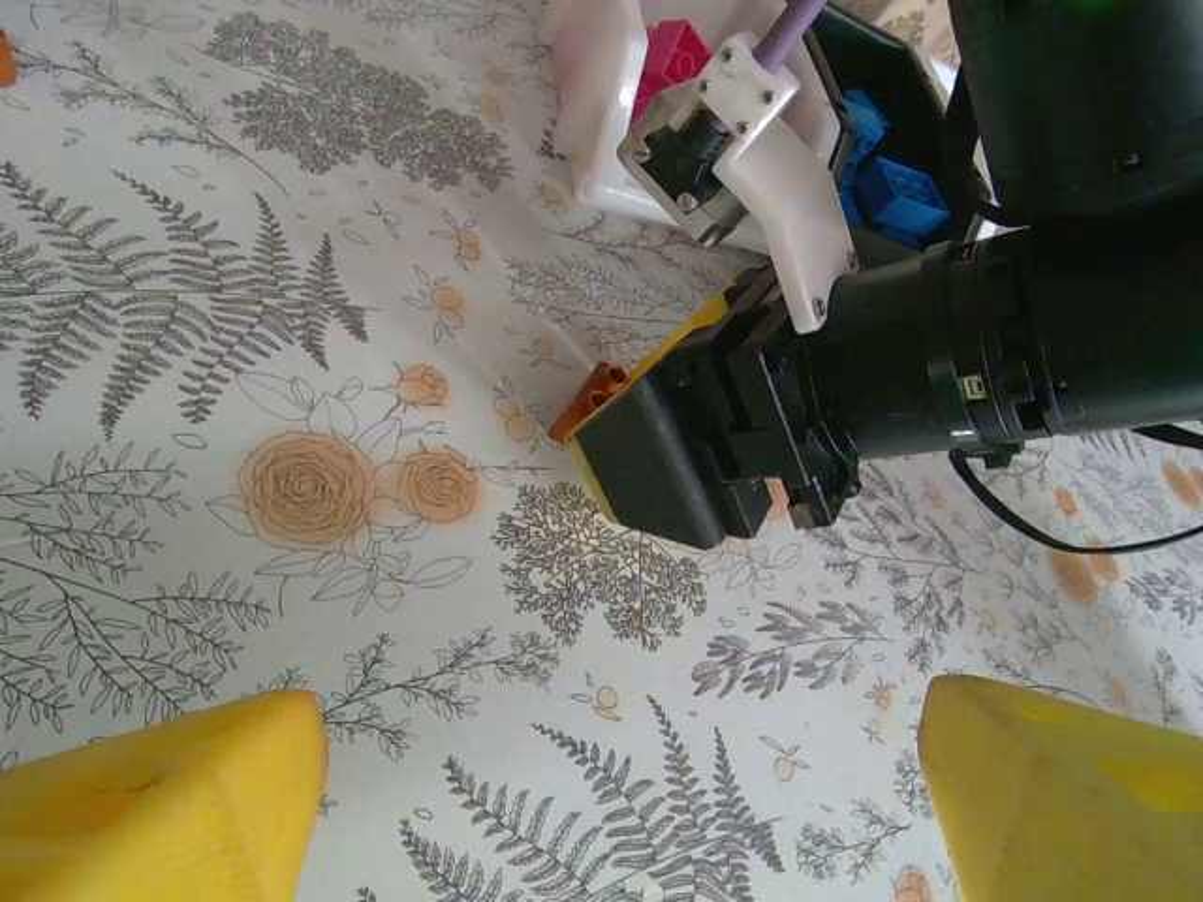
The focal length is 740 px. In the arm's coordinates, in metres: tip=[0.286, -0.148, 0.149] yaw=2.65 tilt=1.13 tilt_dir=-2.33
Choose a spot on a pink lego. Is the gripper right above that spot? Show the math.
Pink lego: pixel (679, 55)
Going straight down, the gripper lands at: (378, 842)
Offset right in the image ≈ 0.079 m
Offset up in the image ≈ 0.363 m
Image right, in the arm's axes = (cos(yaw), sin(yaw)) = (cos(2.65), sin(2.65)) = (-0.882, 0.472)
Image up, in the arm's axes = (-sin(yaw), cos(yaw)) = (-0.472, -0.882)
Move = offset right * image right + offset up * image up = 0.079 * (-0.882, 0.472) + 0.363 * (-0.472, -0.882) = (-0.241, -0.283) m
New position = tip + move = (0.286, -0.148) + (-0.241, -0.283) = (0.045, -0.431) m
Distance to move = sqrt((-0.241)^2 + (-0.283)^2) = 0.372 m
Lined up (within 0.02 m)? 0.372 >= 0.02, so no
